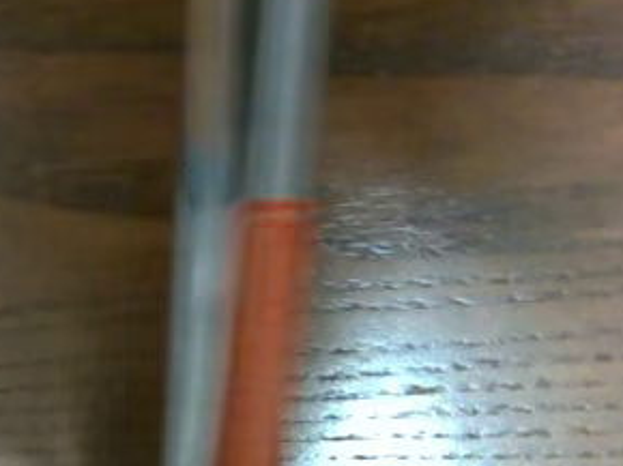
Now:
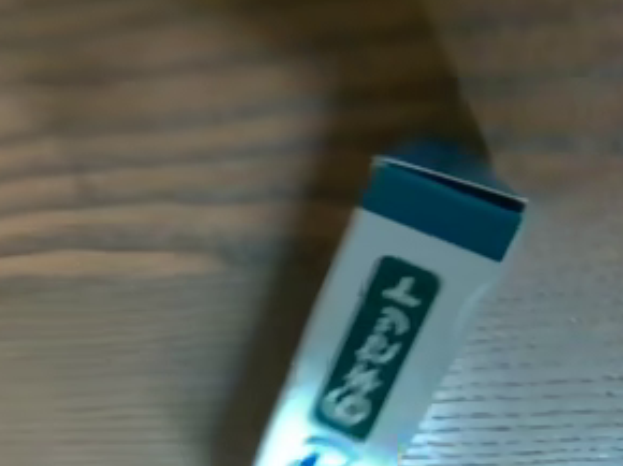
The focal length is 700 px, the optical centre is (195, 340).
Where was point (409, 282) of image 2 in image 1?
moved
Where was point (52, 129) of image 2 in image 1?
out of view
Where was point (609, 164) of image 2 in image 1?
out of view
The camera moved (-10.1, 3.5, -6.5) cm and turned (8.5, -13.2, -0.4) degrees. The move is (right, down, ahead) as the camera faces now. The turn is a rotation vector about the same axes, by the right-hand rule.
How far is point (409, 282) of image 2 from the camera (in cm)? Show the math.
Same point in image 1: it moved, so can't triangulate
Estimated depth ≈ 9.5 cm
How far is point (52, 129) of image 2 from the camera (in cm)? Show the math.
Same point in image 1: out of view, so can't triangulate
Estimated depth ≈ 18.3 cm
